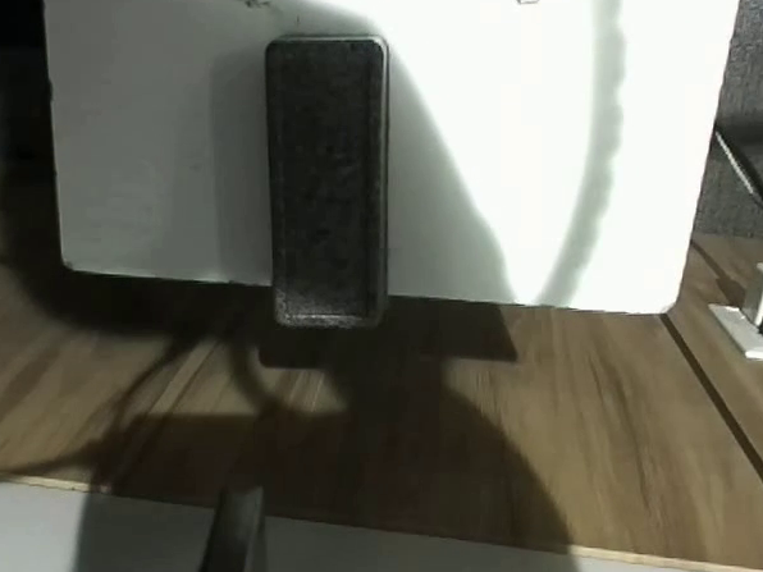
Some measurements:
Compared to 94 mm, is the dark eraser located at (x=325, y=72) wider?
nope

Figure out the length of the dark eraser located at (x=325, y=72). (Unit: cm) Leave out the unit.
12.7

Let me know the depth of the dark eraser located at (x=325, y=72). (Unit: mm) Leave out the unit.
408

